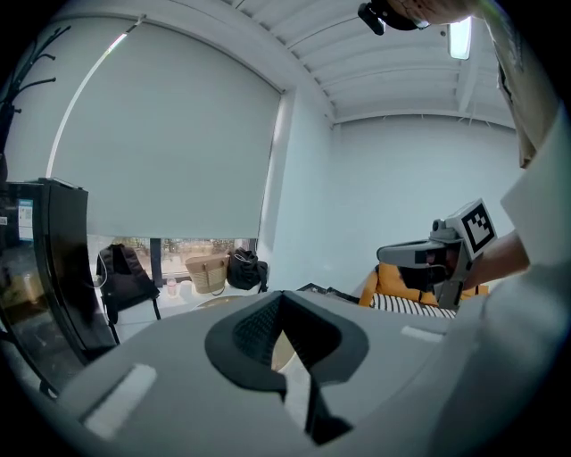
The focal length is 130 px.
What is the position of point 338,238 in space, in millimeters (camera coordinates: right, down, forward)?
(813, 197, 1916)

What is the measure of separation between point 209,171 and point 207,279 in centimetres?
82.1

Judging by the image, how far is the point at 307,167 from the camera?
151.4 centimetres

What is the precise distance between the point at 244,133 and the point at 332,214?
1582mm

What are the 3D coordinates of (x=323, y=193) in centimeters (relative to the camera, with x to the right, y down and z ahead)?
(57.3, -46.8, 188.3)

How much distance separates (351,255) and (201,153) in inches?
82.05

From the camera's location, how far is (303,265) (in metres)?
1.752

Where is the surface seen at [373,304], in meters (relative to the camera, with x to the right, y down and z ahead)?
(0.845, 0.750, 1.030)

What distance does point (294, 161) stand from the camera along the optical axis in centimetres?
133.4

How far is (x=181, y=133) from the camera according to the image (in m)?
0.714

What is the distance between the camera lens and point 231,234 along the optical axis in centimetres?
116.5

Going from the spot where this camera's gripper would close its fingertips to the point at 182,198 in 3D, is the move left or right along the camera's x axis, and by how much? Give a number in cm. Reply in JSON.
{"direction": "left", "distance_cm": 73.0}

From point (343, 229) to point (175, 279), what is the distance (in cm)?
200.6

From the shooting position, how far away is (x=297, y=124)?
4.207ft

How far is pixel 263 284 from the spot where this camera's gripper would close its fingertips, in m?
1.195

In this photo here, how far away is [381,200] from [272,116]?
5.613ft

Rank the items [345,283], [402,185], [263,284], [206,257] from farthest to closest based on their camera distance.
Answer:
1. [345,283]
2. [402,185]
3. [263,284]
4. [206,257]

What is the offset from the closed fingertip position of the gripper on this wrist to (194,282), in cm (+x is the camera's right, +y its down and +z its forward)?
(-68.0, 37.5, 75.0)

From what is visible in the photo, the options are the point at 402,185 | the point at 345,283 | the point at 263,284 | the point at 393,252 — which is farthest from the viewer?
the point at 345,283

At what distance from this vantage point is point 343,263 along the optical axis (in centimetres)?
184.4

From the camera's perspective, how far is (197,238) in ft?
3.098

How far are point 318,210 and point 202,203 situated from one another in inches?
56.56

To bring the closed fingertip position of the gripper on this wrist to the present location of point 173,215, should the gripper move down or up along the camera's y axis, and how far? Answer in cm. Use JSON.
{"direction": "up", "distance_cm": 12.3}

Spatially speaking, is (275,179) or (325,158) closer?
(275,179)

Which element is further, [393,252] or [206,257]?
[206,257]

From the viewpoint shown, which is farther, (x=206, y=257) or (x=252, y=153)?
(x=252, y=153)

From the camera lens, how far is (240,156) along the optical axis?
43.64 inches
